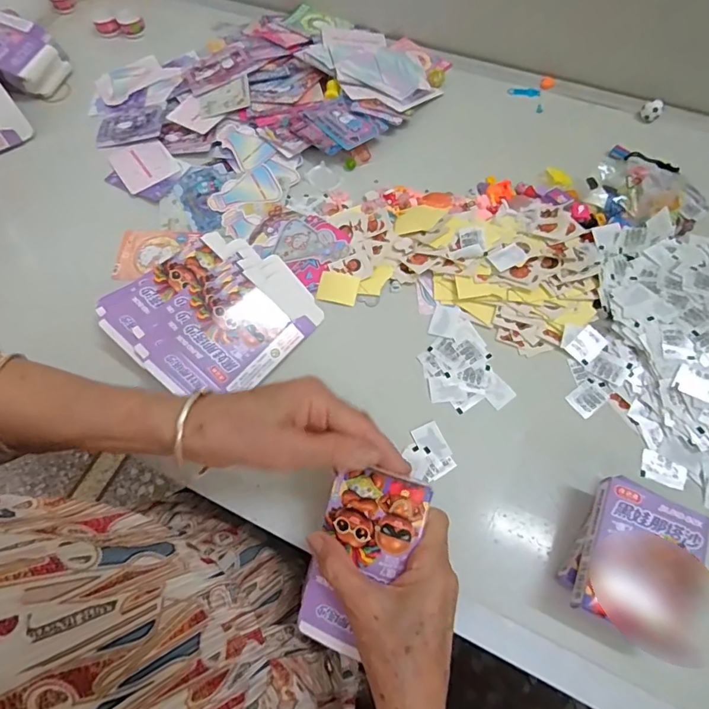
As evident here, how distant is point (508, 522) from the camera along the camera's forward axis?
358mm

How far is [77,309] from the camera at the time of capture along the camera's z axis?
2.152 ft

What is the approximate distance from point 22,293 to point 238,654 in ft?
1.919

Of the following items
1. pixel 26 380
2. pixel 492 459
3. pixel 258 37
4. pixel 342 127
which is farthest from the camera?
pixel 258 37

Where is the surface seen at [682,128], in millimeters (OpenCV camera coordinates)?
(381, -263, 529)

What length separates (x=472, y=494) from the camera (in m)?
0.369

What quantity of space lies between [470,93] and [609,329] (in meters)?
0.365

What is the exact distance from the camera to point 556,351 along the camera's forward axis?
41.5 cm

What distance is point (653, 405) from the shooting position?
382 mm

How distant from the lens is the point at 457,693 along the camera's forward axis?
0.820 metres

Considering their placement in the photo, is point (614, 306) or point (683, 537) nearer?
point (683, 537)

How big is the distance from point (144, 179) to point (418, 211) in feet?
1.035

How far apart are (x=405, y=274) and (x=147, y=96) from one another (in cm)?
43.2

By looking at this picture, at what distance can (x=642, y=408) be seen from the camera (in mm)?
386

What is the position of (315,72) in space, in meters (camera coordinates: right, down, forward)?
(-0.050, -0.360, 0.581)

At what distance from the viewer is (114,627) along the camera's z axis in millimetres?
215

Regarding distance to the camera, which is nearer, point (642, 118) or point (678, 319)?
point (678, 319)

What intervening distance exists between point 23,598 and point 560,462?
14.17 inches

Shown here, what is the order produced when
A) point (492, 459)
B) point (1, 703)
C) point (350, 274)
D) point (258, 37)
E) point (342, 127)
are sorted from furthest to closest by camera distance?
1. point (258, 37)
2. point (342, 127)
3. point (350, 274)
4. point (492, 459)
5. point (1, 703)

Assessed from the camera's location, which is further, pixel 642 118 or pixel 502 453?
pixel 642 118

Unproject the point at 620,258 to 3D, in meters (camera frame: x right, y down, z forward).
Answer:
(0.257, -0.092, 0.438)

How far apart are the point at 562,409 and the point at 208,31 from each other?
70.9 cm

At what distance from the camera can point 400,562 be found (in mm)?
293
